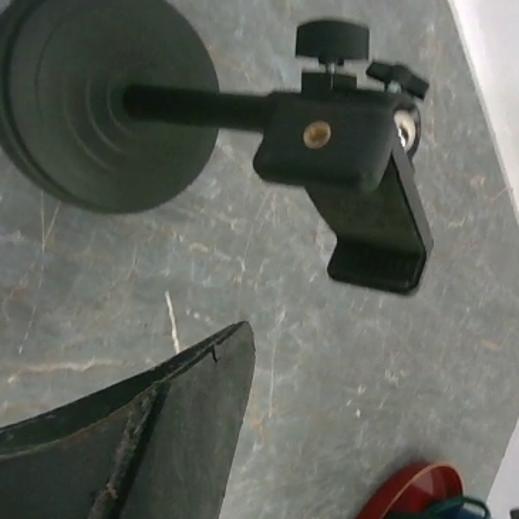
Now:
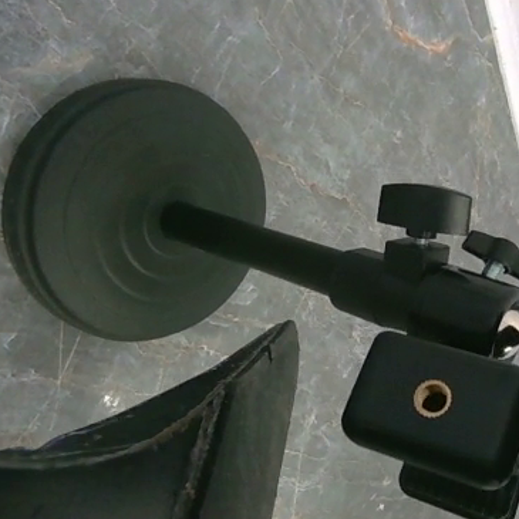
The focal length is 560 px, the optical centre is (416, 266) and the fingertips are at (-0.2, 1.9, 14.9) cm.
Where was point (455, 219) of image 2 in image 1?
[359, 47]
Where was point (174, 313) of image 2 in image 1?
[142, 189]
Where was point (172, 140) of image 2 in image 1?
[128, 29]
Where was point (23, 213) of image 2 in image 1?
[0, 83]
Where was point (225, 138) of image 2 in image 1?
[177, 32]
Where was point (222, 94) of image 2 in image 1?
out of view
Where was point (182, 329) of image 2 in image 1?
[152, 207]
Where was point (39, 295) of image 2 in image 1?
[19, 160]
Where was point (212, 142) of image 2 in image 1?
[166, 36]
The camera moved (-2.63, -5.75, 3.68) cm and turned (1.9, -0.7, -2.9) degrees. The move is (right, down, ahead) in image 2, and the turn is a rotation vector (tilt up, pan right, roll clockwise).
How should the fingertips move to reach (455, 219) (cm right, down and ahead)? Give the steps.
Match in image 1: (359, 47)
Lens distortion: small
Corrected for the turn = (359, 47) rotated by (-1.9, 0.7, 2.9) degrees = (377, 66)
Shift in y = 66 - 219 = -153 px
Pixels from centre = 66 - 266 = -200 px
Depth = (focal length * move down - pixels from centre * move ahead) / shift = (560 * (-5.75) - (-200) * 3.68) / (-153) = (-3220 - (-736)) / (-153) = -2484 / (-153) = 16.2 cm
Right of the camera = (x - centre x) * depth / focal length = (455 - 416) * 16.2 / 560 = 1.1 cm
Down from the camera = (y - centre y) * depth / focal length = (219 - 266) * 16.2 / 560 = -1.4 cm
From the fingertips = (right, down, depth) - fingertips = (1.1, -1.4, 16.2) - (-0.2, 1.9, 14.9) = (1.3, -3.3, 1.3) cm
Between the fingers? no
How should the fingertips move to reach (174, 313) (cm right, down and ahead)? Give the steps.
Match in image 1: (142, 189)
Lens distortion: small
Corrected for the turn = (142, 189) rotated by (-1.9, 0.7, 2.9) degrees = (155, 195)
Shift in y = 195 - 313 = -118 px
Pixels from centre = 195 - 266 = -71 px
Depth = (focal length * move down - pixels from centre * move ahead) / shift = (560 * (-5.75) - (-71) * 3.68) / (-118) = (-3220 - (-261.28)) / (-118) = -2958.72 / (-118) = 25.1 cm
Right of the camera = (x - centre x) * depth / focal length = (174 - 416) * 25.1 / 560 = -10.8 cm
Down from the camera = (y - centre y) * depth / focal length = (313 - 266) * 25.1 / 560 = 2.1 cm
From the fingertips = (right, down, depth) - fingertips = (-10.8, 2.1, 25.1) - (-0.2, 1.9, 14.9) = (-10.6, 0.2, 10.2) cm
Between the fingers? no
